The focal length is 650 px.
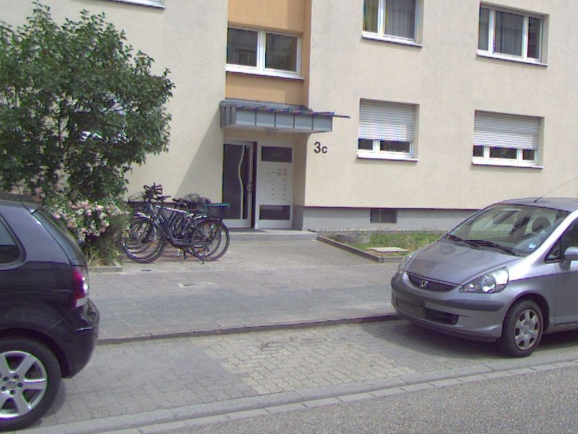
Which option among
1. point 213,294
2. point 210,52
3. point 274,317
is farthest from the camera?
point 210,52

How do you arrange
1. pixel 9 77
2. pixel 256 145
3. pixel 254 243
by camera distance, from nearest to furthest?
pixel 9 77 → pixel 254 243 → pixel 256 145

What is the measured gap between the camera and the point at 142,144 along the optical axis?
446 inches

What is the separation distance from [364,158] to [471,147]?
12.0 ft

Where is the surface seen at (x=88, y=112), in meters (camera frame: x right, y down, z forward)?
(-3.40, -1.71, 11.30)

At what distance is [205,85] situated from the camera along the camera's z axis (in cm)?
1409

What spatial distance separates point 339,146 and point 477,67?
466 centimetres

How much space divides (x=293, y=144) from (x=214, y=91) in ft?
7.98

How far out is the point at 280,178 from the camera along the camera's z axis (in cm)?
1573

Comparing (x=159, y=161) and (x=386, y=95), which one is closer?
(x=159, y=161)

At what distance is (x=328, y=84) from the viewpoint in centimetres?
1527

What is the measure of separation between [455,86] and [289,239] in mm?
6395

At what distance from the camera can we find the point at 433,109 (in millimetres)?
16491

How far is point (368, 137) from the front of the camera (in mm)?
16081

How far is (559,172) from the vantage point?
18.5 metres

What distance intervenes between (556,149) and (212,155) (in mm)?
10192

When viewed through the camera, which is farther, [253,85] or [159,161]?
[253,85]

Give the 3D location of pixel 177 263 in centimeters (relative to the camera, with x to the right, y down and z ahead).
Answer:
(-179, 71, 1065)

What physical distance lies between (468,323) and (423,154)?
35.1 ft

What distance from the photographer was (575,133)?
1859cm

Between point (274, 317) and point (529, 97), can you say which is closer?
point (274, 317)

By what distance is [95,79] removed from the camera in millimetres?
9832

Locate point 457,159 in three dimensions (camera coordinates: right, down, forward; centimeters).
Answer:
(445, -145, 1696)
